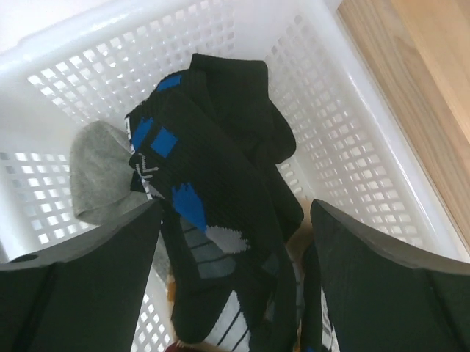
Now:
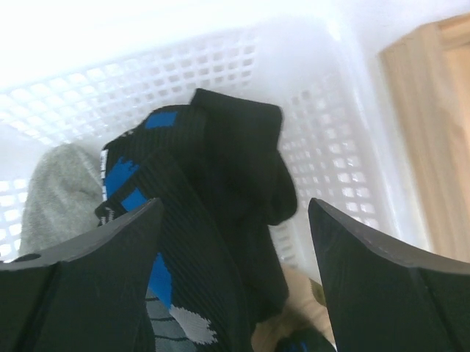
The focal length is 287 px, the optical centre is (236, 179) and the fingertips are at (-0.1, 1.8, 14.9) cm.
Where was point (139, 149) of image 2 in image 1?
[156, 108]
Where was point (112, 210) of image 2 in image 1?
[144, 156]
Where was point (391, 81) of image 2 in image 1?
[352, 29]
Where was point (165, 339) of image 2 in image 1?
[206, 263]
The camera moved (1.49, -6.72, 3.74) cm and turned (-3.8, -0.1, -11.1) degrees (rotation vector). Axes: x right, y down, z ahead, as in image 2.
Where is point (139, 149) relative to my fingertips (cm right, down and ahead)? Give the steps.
In image 1: (156, 108)
Lens distortion: small
With the camera's turn undone = (156, 108) rotated by (3.8, 0.1, 11.1) degrees = (172, 73)
Shift in y = 73 − 149 = -76 px
Pixels from centre = 73 − 179 = -106 px
Depth = (focal length × move down − pixels from centre × move ahead) ÷ shift = (287 × (-6.72) − (-106) × 3.74) ÷ (-76) = (-1928.64 − (-396.44)) ÷ (-76) = -1532.2 ÷ (-76) = 20.2 cm
Right of the camera = (x − centre x) × depth ÷ focal length = (139 − 236) × 20.2 ÷ 287 = -6.8 cm
Down from the camera = (y − centre y) × depth ÷ focal length = (149 − 179) × 20.2 ÷ 287 = -2.1 cm
From the fingertips = (right, down, depth) − fingertips = (-6.8, -2.1, 20.2) − (-0.1, 1.8, 14.9) = (-6.7, -3.9, 5.3) cm
Between the fingers? no
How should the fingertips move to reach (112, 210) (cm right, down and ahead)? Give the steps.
In image 1: (144, 156)
Lens distortion: small
With the camera's turn undone = (144, 156) rotated by (3.8, 0.1, 11.1) degrees = (152, 119)
Shift in y = 119 − 210 = -91 px
Pixels from centre = 119 − 179 = -60 px
Depth = (focal length × move down − pixels from centre × move ahead) ÷ shift = (287 × (-6.72) − (-60) × 3.74) ÷ (-91) = (-1928.64 − (-224.4)) ÷ (-91) = -1704.24 ÷ (-91) = 18.7 cm
Right of the camera = (x − centre x) × depth ÷ focal length = (112 − 236) × 18.7 ÷ 287 = -8.1 cm
Down from the camera = (y − centre y) × depth ÷ focal length = (210 − 179) × 18.7 ÷ 287 = 2.0 cm
From the fingertips = (right, down, depth) − fingertips = (-8.1, 2.0, 18.7) − (-0.1, 1.8, 14.9) = (-8.0, 0.2, 3.8) cm
Between the fingers? no
